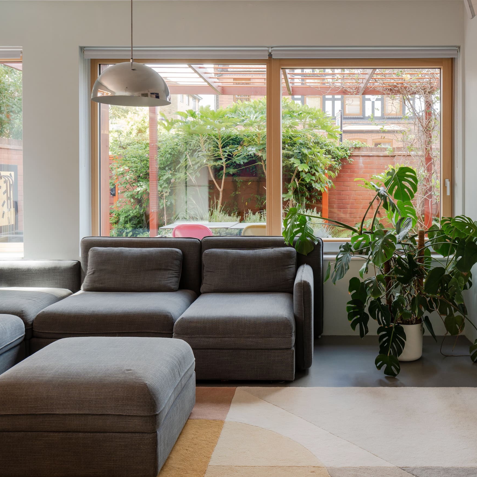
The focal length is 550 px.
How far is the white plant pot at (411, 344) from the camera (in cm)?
367.6
